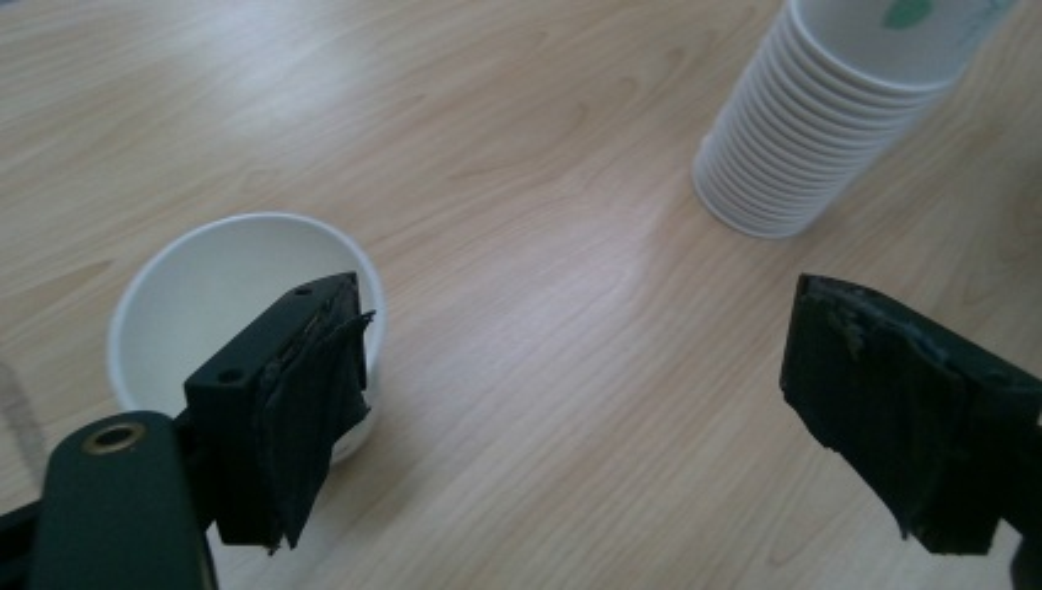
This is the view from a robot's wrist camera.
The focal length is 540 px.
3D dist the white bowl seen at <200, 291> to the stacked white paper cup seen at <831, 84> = 23.8 centimetres
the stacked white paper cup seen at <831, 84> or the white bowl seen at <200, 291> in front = the white bowl
